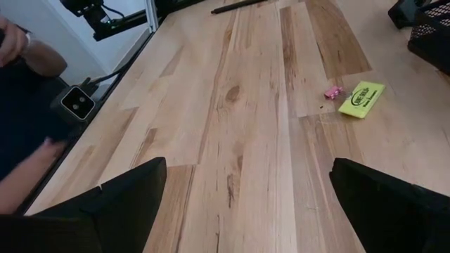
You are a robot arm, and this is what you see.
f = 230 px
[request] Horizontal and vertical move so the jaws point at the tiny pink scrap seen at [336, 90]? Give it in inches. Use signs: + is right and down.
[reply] (+3.7, -0.4)
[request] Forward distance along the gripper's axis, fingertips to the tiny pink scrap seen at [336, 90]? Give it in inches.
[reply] 5.0
